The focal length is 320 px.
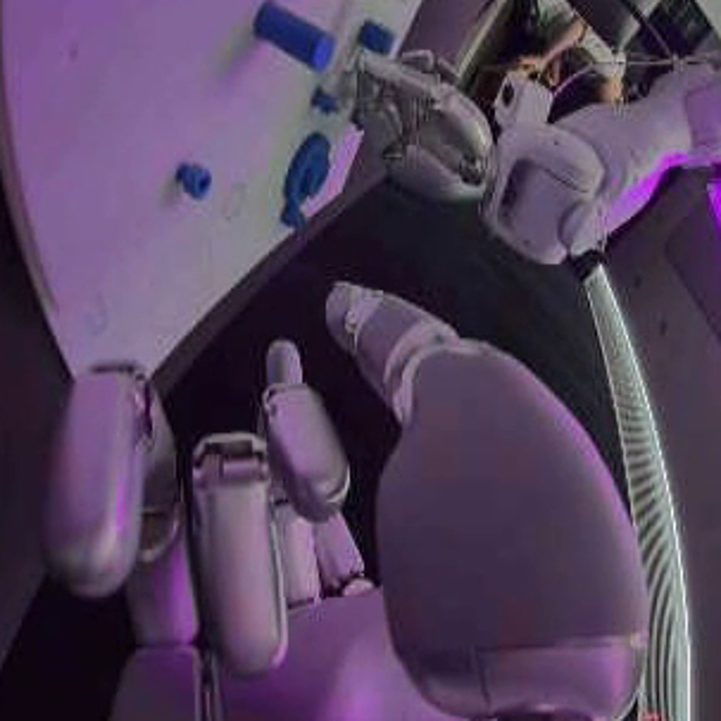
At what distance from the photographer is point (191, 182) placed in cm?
13.8

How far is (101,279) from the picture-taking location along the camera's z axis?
4.95 inches

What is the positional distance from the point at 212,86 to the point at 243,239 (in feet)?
0.482

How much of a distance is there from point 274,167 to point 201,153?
4.19 inches

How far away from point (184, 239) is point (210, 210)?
0.025 meters

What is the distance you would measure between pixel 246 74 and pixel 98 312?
125mm

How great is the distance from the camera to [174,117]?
0.384 ft

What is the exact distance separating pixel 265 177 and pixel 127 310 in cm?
13.9

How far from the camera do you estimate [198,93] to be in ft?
0.399

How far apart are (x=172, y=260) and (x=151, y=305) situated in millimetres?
28

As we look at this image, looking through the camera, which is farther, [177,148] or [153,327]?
[153,327]

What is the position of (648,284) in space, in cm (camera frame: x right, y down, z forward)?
(208.5, -51.5, 176.1)

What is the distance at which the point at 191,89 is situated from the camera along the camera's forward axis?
0.380 ft

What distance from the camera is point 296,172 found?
27.2 centimetres

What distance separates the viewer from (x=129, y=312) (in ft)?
0.539

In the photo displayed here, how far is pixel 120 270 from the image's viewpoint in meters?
0.137

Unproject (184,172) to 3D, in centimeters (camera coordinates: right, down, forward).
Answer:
(-8.7, -7.6, 13.8)

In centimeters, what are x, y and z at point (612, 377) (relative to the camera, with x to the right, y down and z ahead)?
(163.3, 4.4, 169.5)

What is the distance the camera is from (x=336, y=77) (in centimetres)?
24.2
